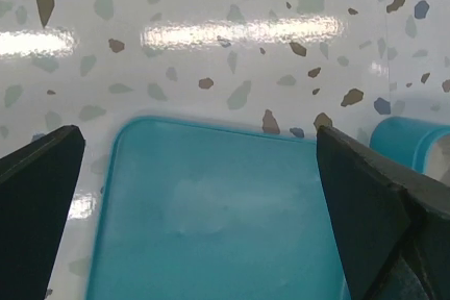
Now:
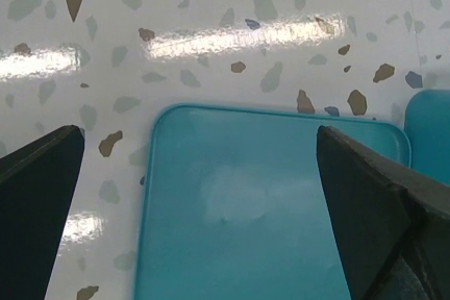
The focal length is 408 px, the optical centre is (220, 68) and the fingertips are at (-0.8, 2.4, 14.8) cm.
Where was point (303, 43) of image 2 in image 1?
[274, 63]
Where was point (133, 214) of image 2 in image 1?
[91, 222]
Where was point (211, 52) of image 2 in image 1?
[180, 67]
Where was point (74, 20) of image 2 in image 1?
[44, 26]
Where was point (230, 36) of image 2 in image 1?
[200, 52]
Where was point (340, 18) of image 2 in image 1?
[312, 40]
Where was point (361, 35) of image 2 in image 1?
[333, 59]
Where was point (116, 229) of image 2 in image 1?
[73, 234]
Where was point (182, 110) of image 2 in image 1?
[148, 123]
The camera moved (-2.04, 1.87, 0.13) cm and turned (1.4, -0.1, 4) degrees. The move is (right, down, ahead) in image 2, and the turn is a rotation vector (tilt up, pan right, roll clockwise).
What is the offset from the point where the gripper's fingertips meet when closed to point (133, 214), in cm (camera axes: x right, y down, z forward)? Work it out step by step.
Same point in image 1: (91, 222)
Lens distortion: small
Corrected for the turn = (91, 222) rotated by (-1.4, 0.1, -4) degrees = (102, 242)
Shift in x = 102 − 133 = -31 px
Pixels from centre = 102 − 220 = -118 px
Depth = (focal length × move right − pixels from centre × move ahead) ÷ shift = (408 × (-2.04) − (-118) × 0.13) ÷ (-31) = (-832.32 − (-15.34)) ÷ (-31) = -816.98 ÷ (-31) = 26.4 cm
Right of the camera ≈ -5.6 cm
Down from the camera ≈ 9.6 cm
From the fingertips = (right, down, depth) − fingertips = (-5.6, 9.6, 26.4) − (-0.8, 2.4, 14.8) = (-4.8, 7.2, 11.6) cm
Would the fingertips close on that exact spot? no
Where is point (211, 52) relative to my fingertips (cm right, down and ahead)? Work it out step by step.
Same point in image 1: (180, 67)
Lens distortion: small
Corrected for the turn = (180, 67) rotated by (-1.4, 0.1, -4) degrees = (181, 80)
Shift in x = 181 − 211 = -30 px
Pixels from centre = 181 − 220 = -39 px
Depth = (focal length × move right − pixels from centre × move ahead) ÷ shift = (408 × (-2.04) − (-39) × 0.13) ÷ (-30) = (-832.32 − (-5.07)) ÷ (-30) = -827.25 ÷ (-30) = 27.6 cm
Right of the camera = (x − centre x) × depth ÷ focal length = (211 − 220) × 27.6 ÷ 408 = -0.6 cm
Down from the camera = (y − centre y) × depth ÷ focal length = (52 − 68) × 27.6 ÷ 408 = -1.1 cm
From the fingertips = (right, down, depth) − fingertips = (-0.6, -1.1, 27.6) − (-0.8, 2.4, 14.8) = (0.2, -3.5, 12.8) cm
Would the fingertips close on that exact spot? no
